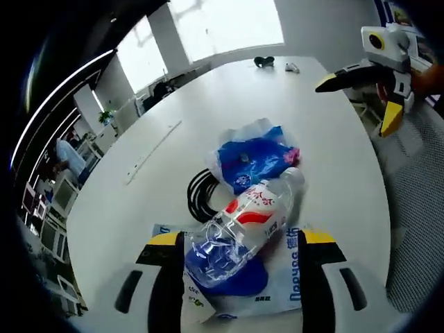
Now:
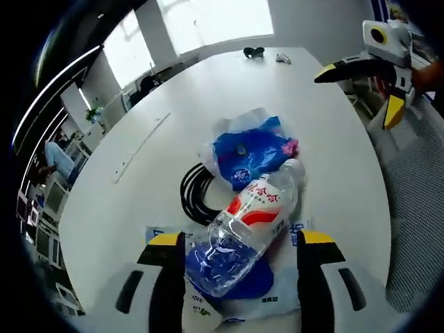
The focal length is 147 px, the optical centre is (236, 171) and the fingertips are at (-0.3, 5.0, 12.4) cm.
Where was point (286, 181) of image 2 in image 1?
[284, 188]
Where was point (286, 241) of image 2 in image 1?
[281, 243]
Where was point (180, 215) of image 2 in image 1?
[186, 216]
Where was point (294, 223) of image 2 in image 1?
[291, 227]
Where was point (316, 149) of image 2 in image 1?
[319, 159]
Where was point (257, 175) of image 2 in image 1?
[256, 181]
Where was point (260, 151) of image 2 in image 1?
[262, 158]
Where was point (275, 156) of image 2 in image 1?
[277, 164]
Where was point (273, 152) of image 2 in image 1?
[275, 160]
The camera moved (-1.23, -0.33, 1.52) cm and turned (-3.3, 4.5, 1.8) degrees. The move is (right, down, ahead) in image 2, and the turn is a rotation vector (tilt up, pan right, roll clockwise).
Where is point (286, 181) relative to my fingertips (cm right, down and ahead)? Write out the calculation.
In image 1: (284, 188)
Lens distortion: too large to triangulate
Depth ≈ 15.6 cm
Right of the camera ≈ 5.6 cm
Down from the camera ≈ 1.2 cm
From the fingertips = (right, down, depth) − fingertips = (5.6, 1.2, 15.6) − (-0.3, 5.0, 12.4) = (5.9, -3.8, 3.2) cm
Would closing now pinch that exact spot? no
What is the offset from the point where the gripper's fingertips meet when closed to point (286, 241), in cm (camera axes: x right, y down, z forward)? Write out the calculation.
In image 1: (281, 243)
Lens distortion: large, but it mostly cancels out here
Corrected for the turn = (281, 243) rotated by (3.3, -4.5, -1.8) degrees = (270, 230)
Disparity in x = 270 − 286 = -16 px
Pixels from centre = 270 − 236 = 34 px
Depth = (focal length × move right − pixels from centre × move ahead) / disparity = (147 × (-1.23) − 34 × 1.52) / (-16) = (-180.81 − 51.68) / (-16) = -232.49 / (-16) = 14.5 cm
Right of the camera ≈ 5.6 cm
Down from the camera ≈ 7.8 cm
From the fingertips = (right, down, depth) − fingertips = (5.6, 7.8, 14.5) − (-0.3, 5.0, 12.4) = (5.9, 2.8, 2.1) cm
Would closing now pinch that exact spot? no
